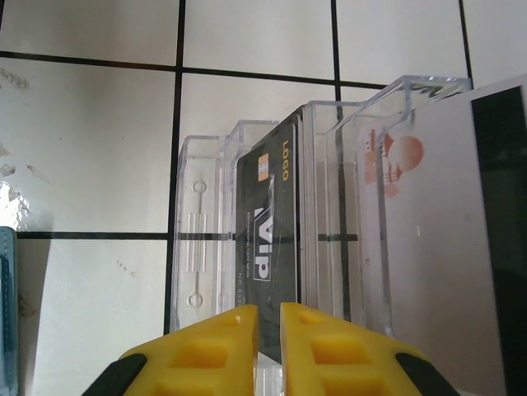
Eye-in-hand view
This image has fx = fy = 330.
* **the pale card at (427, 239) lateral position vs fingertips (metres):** right: 0.050
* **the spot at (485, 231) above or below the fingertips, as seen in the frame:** above
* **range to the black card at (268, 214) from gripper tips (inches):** 1.8
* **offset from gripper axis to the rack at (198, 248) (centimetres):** left: 3.8; down: 3.0
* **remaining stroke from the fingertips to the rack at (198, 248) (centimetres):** 7.9
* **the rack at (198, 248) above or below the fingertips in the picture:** above
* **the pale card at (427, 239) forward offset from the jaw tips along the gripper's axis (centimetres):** 1.9
